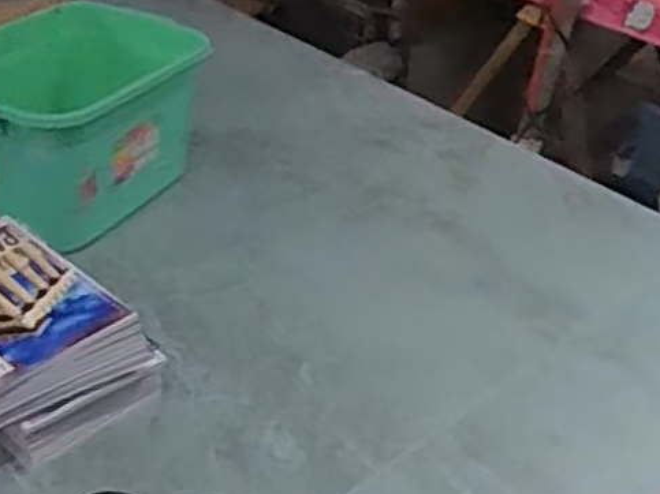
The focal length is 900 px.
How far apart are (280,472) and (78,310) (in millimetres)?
238

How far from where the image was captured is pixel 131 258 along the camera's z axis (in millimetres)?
1128

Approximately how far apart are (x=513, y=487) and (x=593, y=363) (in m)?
0.261

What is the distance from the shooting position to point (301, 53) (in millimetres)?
1768

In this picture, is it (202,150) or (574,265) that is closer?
(574,265)

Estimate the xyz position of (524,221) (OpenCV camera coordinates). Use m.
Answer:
(0.278, -0.036, 1.307)

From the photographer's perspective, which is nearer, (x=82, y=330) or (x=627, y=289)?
(x=82, y=330)

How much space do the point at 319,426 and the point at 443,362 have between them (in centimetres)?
17.7

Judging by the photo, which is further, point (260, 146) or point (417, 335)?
point (260, 146)

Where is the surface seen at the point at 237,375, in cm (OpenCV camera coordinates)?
(-9.8, 13.6, 93.5)

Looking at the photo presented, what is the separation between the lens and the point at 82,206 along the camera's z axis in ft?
3.793

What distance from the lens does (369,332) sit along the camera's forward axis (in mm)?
1011

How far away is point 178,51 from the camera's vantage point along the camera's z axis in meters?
1.230

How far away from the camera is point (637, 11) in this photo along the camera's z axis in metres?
2.370

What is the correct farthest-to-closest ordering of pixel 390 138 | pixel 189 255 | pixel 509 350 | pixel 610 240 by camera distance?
1. pixel 390 138
2. pixel 610 240
3. pixel 189 255
4. pixel 509 350

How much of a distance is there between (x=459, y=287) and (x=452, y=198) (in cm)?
25.8

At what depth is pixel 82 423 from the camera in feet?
2.677

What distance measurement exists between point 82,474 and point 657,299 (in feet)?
2.484

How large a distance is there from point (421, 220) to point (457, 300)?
0.765ft

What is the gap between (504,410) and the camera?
0.923 meters

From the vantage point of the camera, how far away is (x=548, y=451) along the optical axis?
0.871m

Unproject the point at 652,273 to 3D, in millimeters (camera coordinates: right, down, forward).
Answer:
(427, 36, 1218)

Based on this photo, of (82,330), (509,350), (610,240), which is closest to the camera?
(82,330)
